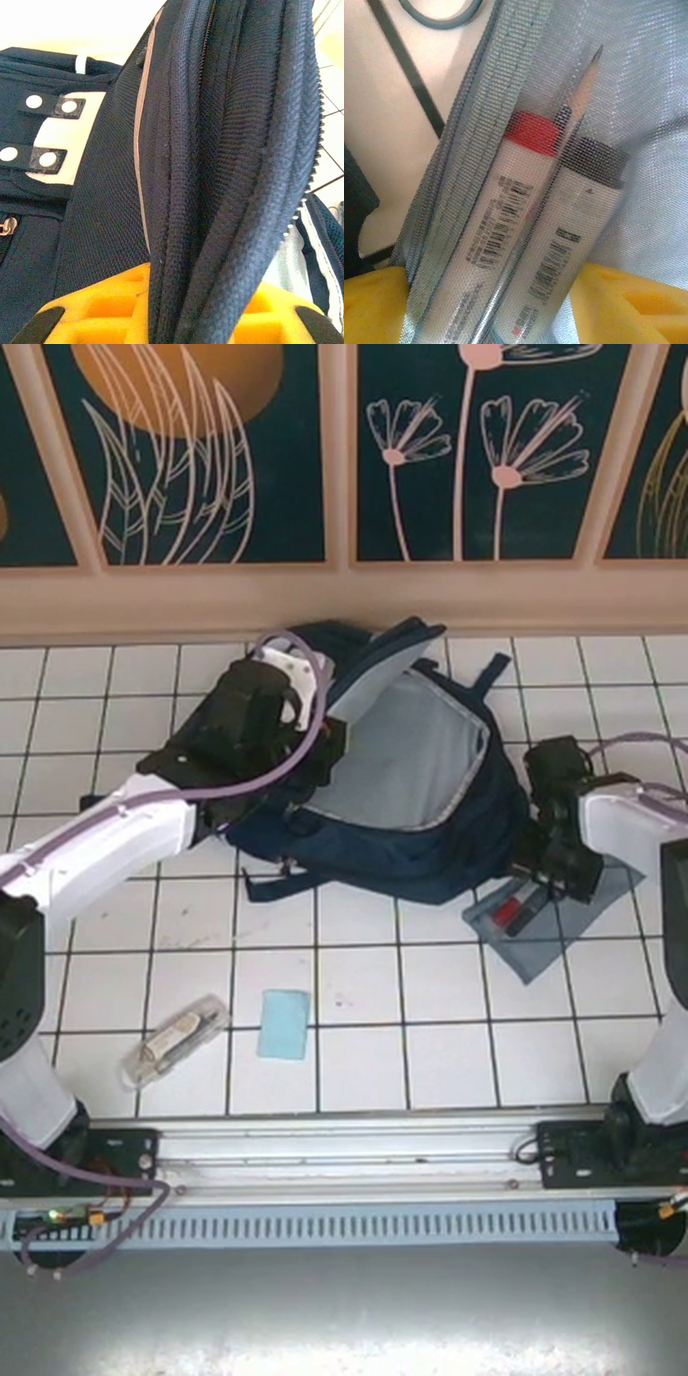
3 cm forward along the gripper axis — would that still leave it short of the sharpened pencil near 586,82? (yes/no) No
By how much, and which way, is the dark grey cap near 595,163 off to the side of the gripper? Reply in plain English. Lining my fingers up with the dark grey cap near 595,163 takes a sideways move of 2.7 cm to the right.
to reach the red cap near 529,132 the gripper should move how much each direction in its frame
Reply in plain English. The displacement from the fingertips to the red cap near 529,132 in the end-effector frame is 1.0 cm to the right, 5.0 cm up and 0.0 cm back.
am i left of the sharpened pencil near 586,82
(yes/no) Yes
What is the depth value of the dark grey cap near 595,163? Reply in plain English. From the viewpoint of this photo, the dark grey cap near 595,163 is 7.2 cm away.
